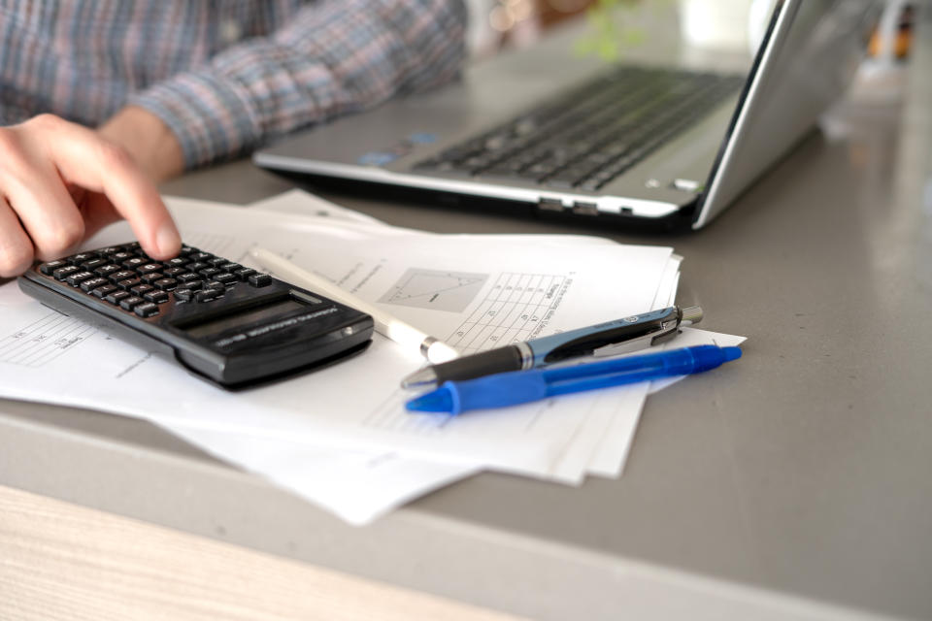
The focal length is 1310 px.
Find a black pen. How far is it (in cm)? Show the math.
Position in the image: (564, 347)
Edges: (401, 382), (701, 315)
Apparent size = sqrt((701 - 401)^2 + (382 - 315)^2) = 307 px
Actual size ≈ 12.3 cm
Distance from the camera = focal length * actual size / apparent size = 1310 * 12.3 / 307 = 52.5 cm
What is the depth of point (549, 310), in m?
0.575
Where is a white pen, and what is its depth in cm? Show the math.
Position in the image: (350, 300)
Edges: (251, 249), (451, 358)
Apparent size = sqrt((451 - 251)^2 + (358 - 249)^2) = 228 px
Actual size ≈ 9.7 cm
Distance from the camera = focal length * actual size / apparent size = 1310 * 9.7 / 228 = 55.7 cm
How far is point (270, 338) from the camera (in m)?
0.514
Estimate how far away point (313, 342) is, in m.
0.519
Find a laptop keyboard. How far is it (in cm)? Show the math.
Position in the image: (589, 130)
Edges: (415, 168), (744, 81)
Apparent size = sqrt((744 - 415)^2 + (168 - 81)^2) = 340 px
Actual size ≈ 20.7 cm
Distance from the camera = focal length * actual size / apparent size = 1310 * 20.7 / 340 = 79.8 cm
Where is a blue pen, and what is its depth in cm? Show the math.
Position in the image: (568, 380)
Edges: (405, 404), (740, 351)
Apparent size = sqrt((740 - 405)^2 + (404 - 351)^2) = 339 px
Actual size ≈ 13.0 cm
Distance from the camera = focal length * actual size / apparent size = 1310 * 13.0 / 339 = 50.2 cm
